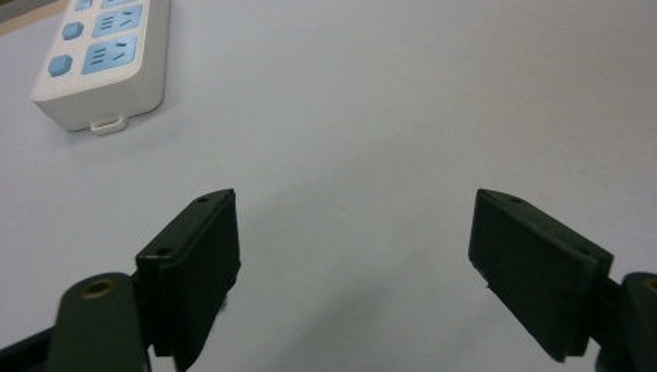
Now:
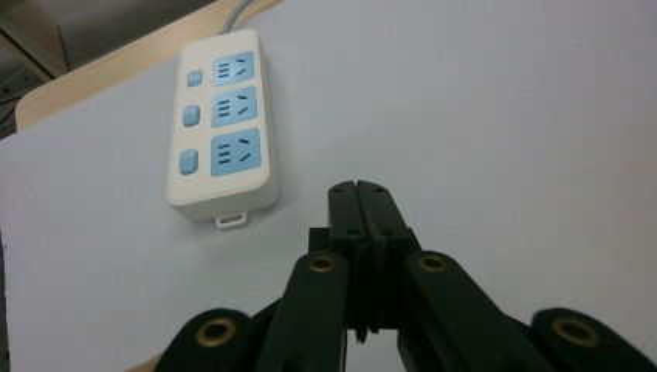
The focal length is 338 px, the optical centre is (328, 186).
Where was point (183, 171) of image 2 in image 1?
[53, 72]
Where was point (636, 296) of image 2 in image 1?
[498, 152]
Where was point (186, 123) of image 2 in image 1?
[66, 36]
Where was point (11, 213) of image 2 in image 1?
out of view
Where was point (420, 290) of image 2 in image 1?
on the gripper
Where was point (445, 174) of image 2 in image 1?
[328, 73]
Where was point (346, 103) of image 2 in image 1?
[242, 27]
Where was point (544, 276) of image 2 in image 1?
[414, 144]
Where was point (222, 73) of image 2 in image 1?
out of view
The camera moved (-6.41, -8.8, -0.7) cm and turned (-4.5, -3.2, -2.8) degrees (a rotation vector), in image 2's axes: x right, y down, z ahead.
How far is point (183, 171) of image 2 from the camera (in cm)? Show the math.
Match in image 1: (53, 72)
Lens distortion: small
Corrected for the turn = (53, 72) rotated by (4.5, 3.2, 2.8) degrees = (82, 34)
Shift in y = 34 - 171 = -137 px
Pixels from centre = 34 - 186 = -152 px
Depth = (focal length × move down - pixels from centre × move ahead) / shift = (338 × (-8.8) - (-152) × (-0.7)) / (-137) = (-2974.4 - 106.4) / (-137) = -3080.8 / (-137) = 22.5 cm
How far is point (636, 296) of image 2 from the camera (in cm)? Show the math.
Match in image 1: (498, 152)
Lens distortion: small
Corrected for the turn = (498, 152) rotated by (4.5, 3.2, 2.8) degrees = (526, 133)
Shift in y = 133 - 296 = -163 px
Pixels from centre = 133 - 186 = -53 px
Depth = (focal length × move down - pixels from centre × move ahead) / shift = (338 × (-8.8) - (-53) × (-0.7)) / (-163) = (-2974.4 - 37.1) / (-163) = -3011.5 / (-163) = 18.5 cm
